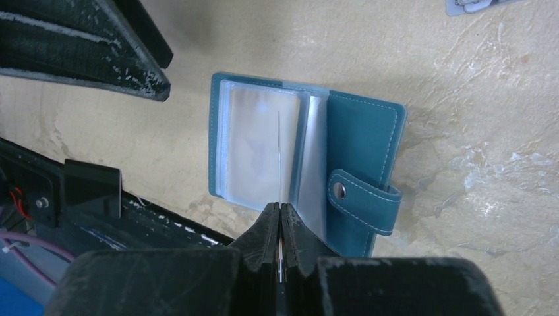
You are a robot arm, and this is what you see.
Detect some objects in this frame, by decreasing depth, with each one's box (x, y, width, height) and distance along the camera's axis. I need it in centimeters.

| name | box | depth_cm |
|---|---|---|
| teal card holder wallet | [208, 72, 199, 185] | 17.3 |
| grey metal object | [333, 182, 13, 18] | 16.1 |

